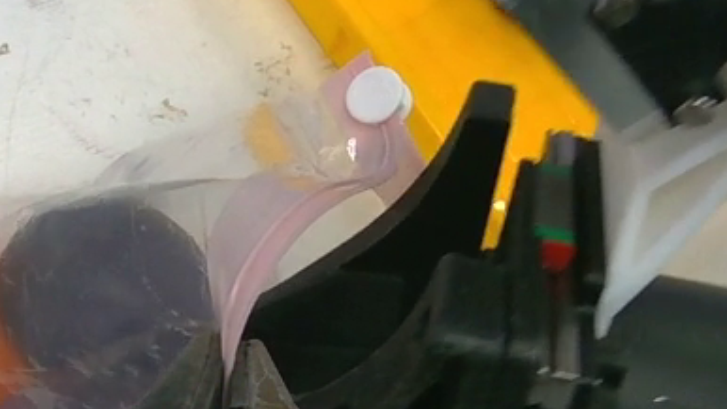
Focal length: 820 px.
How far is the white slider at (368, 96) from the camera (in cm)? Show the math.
Real size ≈ 1.6 cm
Edge pixels: (345, 96), (409, 96)
Size in pixels = 409 - 345 = 64 px
Depth = focal length * real size / size in pixels = 820 * 1.6 / 64 = 20.5 cm
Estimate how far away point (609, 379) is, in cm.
13.8
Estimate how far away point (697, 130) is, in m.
0.122
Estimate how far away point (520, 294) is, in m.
0.136
